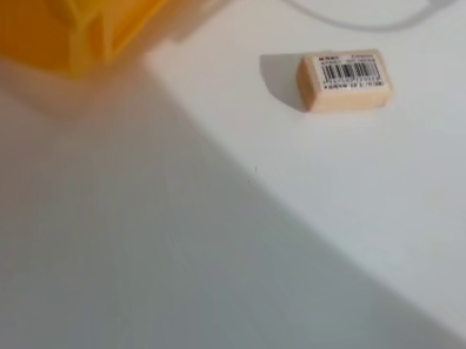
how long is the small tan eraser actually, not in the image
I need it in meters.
0.034 m
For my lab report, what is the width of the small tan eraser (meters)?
0.023 m
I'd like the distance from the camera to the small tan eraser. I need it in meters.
0.278 m
